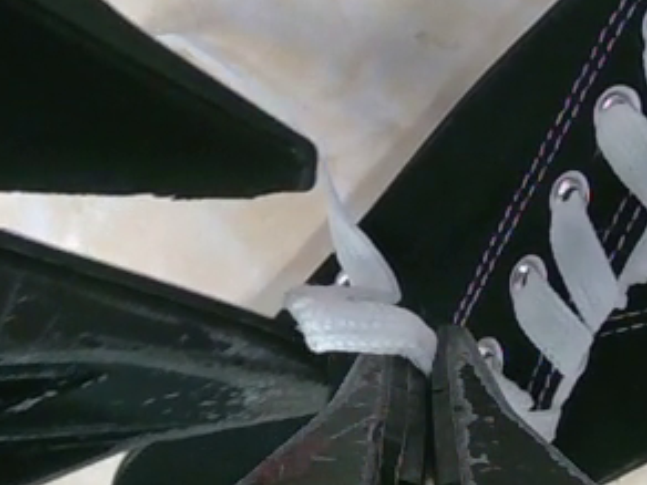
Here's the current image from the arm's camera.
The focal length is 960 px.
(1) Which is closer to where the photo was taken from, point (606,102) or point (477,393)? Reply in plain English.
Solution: Going with point (477,393).
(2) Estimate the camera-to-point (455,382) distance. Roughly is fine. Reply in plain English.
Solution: It's about 5 inches away.
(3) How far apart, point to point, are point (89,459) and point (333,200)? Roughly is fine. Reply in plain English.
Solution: About 4 inches apart.
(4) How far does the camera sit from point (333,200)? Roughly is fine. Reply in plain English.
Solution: Roughly 9 inches.
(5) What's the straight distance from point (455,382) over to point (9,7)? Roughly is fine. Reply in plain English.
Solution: My estimate is 3 inches.
